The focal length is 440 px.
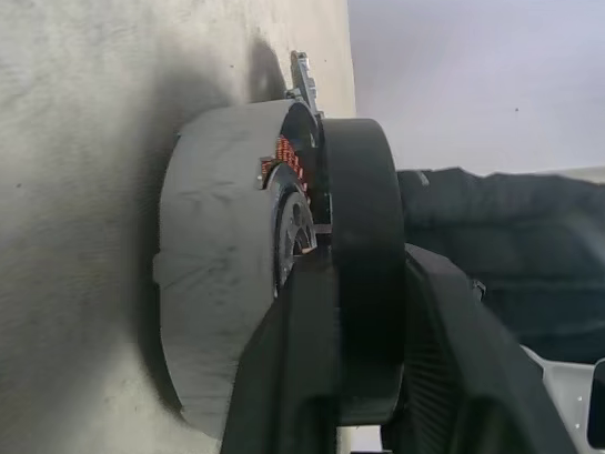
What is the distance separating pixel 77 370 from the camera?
0.075 meters

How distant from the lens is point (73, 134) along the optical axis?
0.242ft

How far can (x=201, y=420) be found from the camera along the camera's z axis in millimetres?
100

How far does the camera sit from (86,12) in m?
0.077

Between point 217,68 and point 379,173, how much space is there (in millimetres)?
68

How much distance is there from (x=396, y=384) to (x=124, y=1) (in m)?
0.096

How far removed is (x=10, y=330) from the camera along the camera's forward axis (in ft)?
0.208

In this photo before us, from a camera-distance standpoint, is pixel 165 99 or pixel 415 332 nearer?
pixel 415 332

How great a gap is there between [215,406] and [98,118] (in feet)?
0.209

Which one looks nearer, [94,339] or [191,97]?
[94,339]

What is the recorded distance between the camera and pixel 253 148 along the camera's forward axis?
96mm

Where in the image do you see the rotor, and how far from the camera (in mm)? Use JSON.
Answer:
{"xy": [363, 240], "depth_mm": 85}

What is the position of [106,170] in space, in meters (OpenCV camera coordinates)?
(-0.036, -0.010, 0.081)

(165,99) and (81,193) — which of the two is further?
(165,99)

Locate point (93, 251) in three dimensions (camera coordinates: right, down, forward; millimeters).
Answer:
(-37, 4, 79)

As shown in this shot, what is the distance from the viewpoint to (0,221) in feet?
0.202

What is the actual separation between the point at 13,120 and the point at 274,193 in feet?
0.154

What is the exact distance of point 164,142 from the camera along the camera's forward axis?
0.334 ft
